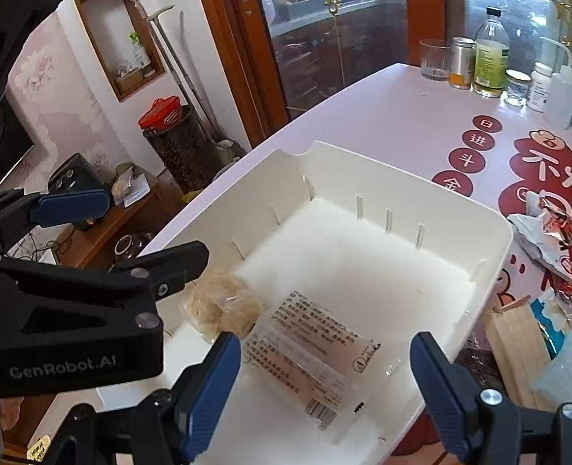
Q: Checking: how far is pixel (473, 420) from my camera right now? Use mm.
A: 53 millimetres
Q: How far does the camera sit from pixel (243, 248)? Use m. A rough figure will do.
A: 0.33 metres
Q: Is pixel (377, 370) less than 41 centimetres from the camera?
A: yes
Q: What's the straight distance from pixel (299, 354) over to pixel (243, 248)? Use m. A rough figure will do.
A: 0.15 metres
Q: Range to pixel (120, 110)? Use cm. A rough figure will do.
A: 123 centimetres
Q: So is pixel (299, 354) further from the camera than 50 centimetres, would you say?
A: no
